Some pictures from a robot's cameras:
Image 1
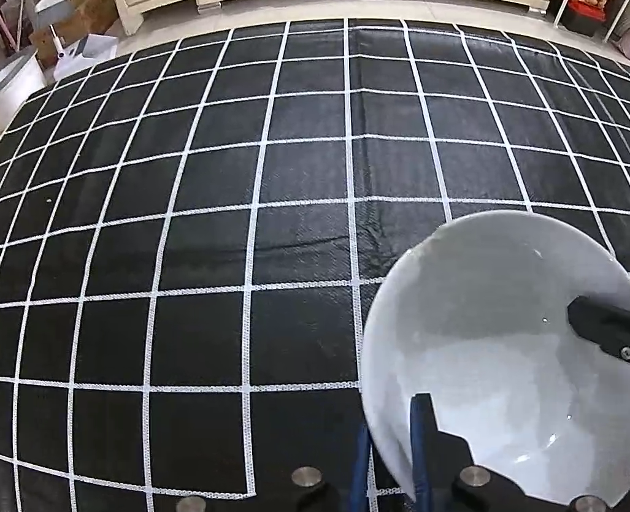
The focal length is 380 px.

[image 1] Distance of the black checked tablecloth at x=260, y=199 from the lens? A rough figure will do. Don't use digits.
Nineteen centimetres

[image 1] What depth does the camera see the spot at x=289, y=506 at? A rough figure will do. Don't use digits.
Six centimetres

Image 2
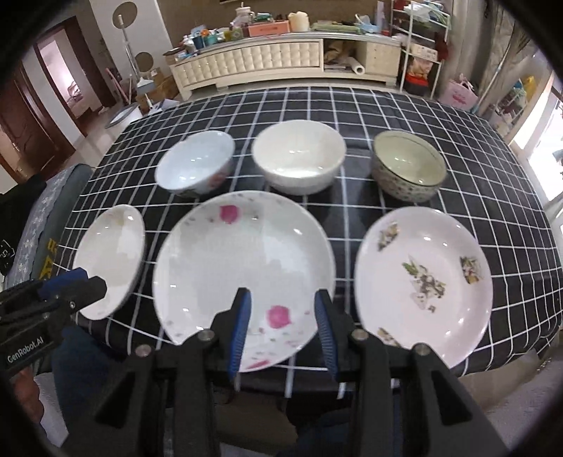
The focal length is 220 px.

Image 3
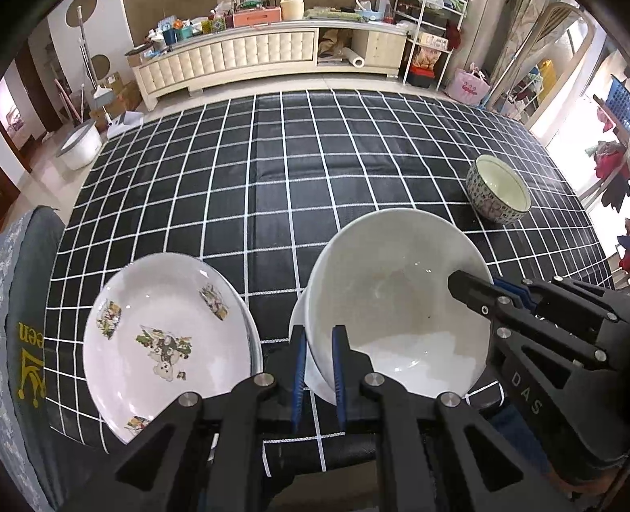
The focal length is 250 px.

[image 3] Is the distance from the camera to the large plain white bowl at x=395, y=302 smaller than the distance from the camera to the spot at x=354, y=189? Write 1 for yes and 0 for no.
1

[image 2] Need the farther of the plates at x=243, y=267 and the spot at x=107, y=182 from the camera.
The spot at x=107, y=182

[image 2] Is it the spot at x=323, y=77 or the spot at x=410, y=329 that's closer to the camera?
The spot at x=410, y=329

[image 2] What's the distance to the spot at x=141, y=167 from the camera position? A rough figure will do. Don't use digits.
Thirty-three centimetres

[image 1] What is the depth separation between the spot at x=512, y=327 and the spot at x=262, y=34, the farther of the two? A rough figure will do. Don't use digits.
Fourteen centimetres

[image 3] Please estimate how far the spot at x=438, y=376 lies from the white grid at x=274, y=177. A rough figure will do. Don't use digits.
Twenty-six centimetres

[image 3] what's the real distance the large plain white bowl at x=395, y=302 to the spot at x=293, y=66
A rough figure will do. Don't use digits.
One hundred fifty-four centimetres

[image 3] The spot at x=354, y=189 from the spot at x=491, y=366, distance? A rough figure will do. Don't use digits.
Twenty-four centimetres

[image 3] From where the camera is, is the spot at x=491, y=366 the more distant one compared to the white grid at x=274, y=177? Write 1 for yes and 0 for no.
0

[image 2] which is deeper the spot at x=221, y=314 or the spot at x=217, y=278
The spot at x=217, y=278

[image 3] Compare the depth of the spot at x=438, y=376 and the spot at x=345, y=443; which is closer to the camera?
The spot at x=438, y=376

